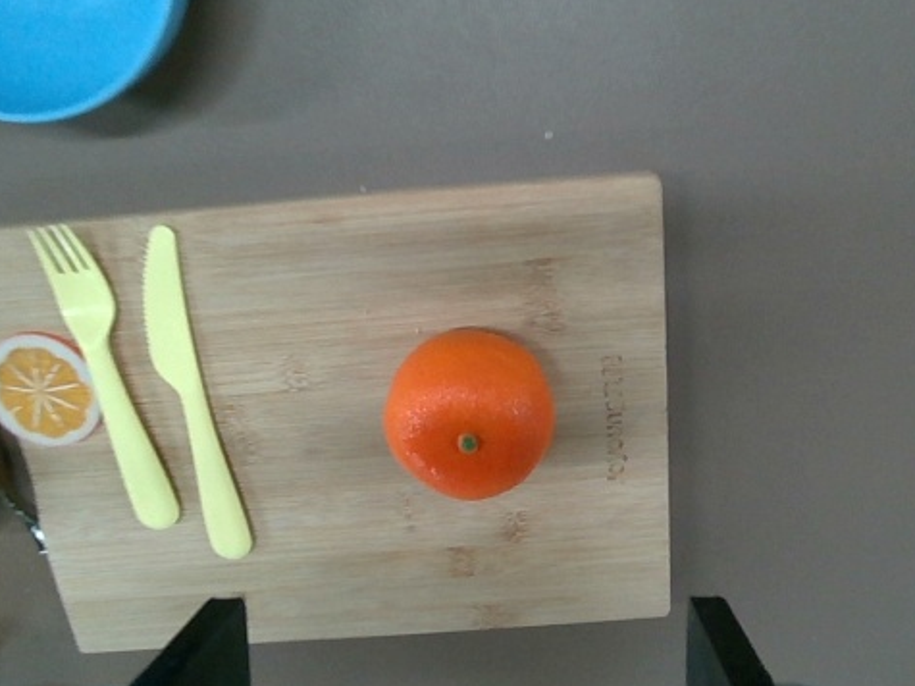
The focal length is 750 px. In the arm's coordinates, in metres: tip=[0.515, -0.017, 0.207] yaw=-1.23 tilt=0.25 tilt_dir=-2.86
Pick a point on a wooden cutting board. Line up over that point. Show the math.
Wooden cutting board: pixel (311, 293)
Going straight down, the gripper lands at: (497, 339)
Offset right in the image ~ -0.088 m
Offset up in the image ~ 0.015 m
Image right, in the arm's axes = (cos(yaw), sin(yaw)) = (cos(-1.23), sin(-1.23)) = (0.334, -0.942)
Image up, in the arm's axes = (-sin(yaw), cos(yaw)) = (0.942, 0.334)
Move = offset right * image right + offset up * image up = -0.088 * (0.334, -0.942) + 0.015 * (0.942, 0.334) = (-0.015, 0.088) m
Target = tip + move = (0.515, -0.017) + (-0.015, 0.088) = (0.500, 0.071) m
Length of the move = sqrt((-0.015)**2 + 0.088**2) = 0.089 m
Lined up before moving (within 0.02 m)? 0.089 >= 0.02, so no
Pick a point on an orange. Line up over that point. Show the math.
Orange: pixel (469, 401)
Going straight down, the gripper lands at: (497, 339)
Offset right in the image ~ -0.011 m
Offset up in the image ~ -0.017 m
Image right, in the arm's axes = (cos(yaw), sin(yaw)) = (cos(-1.23), sin(-1.23)) = (0.334, -0.942)
Image up, in the arm's axes = (-sin(yaw), cos(yaw)) = (0.942, 0.334)
Move = offset right * image right + offset up * image up = -0.011 * (0.334, -0.942) + (-0.017) * (0.942, 0.334) = (-0.020, 0.005) m
Target = tip + move = (0.515, -0.017) + (-0.020, 0.005) = (0.495, -0.012) m
Length of the move = sqrt((-0.020)**2 + 0.005**2) = 0.021 m
Lined up before moving (within 0.02 m)? 0.021 >= 0.02, so no
